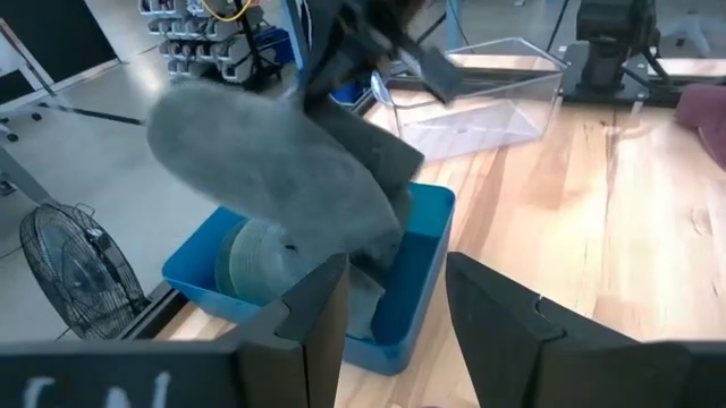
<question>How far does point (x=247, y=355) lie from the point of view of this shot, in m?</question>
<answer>0.039 m</answer>
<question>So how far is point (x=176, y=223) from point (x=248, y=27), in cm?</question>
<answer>166.4 cm</answer>
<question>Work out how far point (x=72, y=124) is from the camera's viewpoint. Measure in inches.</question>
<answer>117.9 in</answer>
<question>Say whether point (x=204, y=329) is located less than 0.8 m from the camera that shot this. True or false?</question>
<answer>true</answer>
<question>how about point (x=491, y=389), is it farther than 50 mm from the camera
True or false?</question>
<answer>true</answer>
